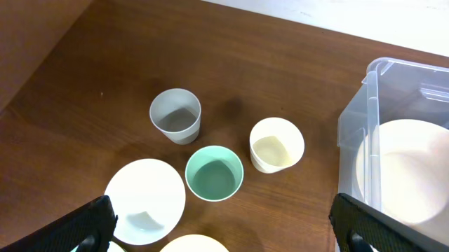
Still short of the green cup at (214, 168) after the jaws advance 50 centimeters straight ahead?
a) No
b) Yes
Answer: a
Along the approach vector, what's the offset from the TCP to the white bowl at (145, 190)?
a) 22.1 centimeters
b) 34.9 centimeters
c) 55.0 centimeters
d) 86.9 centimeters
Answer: a
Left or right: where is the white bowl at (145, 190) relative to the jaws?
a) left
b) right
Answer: a
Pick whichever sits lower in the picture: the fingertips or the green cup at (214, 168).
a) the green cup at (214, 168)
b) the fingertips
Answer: b
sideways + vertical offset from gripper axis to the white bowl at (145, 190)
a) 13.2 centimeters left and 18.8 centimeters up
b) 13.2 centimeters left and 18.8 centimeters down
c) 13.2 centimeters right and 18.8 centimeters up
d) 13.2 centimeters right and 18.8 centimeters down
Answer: b
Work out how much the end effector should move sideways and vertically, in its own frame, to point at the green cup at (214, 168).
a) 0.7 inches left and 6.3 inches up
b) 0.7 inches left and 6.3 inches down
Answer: b
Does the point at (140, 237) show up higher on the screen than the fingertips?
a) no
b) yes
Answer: a
